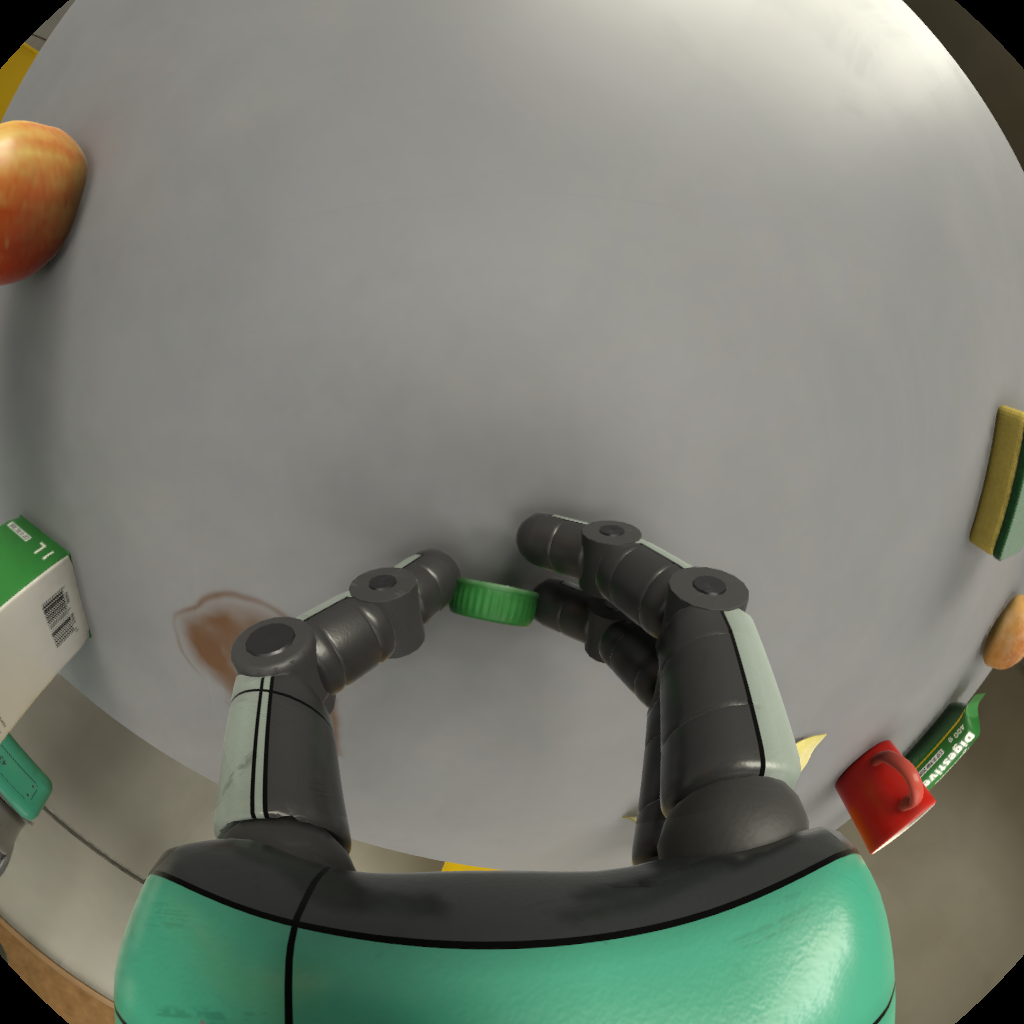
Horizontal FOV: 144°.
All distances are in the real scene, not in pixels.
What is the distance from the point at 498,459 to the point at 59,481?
222 mm

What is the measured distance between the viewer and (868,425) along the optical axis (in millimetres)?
120

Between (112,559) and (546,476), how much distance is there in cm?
20.8

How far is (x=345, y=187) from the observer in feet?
0.28

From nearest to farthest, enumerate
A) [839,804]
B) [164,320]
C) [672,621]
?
[672,621]
[164,320]
[839,804]

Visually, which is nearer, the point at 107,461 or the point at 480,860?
the point at 107,461

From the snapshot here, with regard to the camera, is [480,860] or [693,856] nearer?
[693,856]

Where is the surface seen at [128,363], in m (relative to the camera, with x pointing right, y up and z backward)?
(-0.146, 0.056, -0.099)

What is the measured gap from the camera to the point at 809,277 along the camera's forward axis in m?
0.10

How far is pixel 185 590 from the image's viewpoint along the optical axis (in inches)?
5.37

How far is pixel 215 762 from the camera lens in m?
0.19

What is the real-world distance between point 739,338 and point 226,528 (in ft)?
0.62

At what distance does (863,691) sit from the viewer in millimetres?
191

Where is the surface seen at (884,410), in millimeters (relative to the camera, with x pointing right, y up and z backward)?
(157, 43, -117)

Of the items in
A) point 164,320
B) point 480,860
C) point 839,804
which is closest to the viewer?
point 164,320

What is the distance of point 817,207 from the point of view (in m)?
0.09

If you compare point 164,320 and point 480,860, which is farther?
point 480,860

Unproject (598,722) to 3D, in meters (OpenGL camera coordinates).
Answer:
(0.041, -0.099, -0.171)

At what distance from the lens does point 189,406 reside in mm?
108

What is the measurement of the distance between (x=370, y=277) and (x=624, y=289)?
0.07m

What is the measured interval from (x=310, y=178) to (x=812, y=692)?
1.094 feet

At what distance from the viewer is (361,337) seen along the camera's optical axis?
0.346 ft

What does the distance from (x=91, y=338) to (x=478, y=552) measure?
0.19 meters
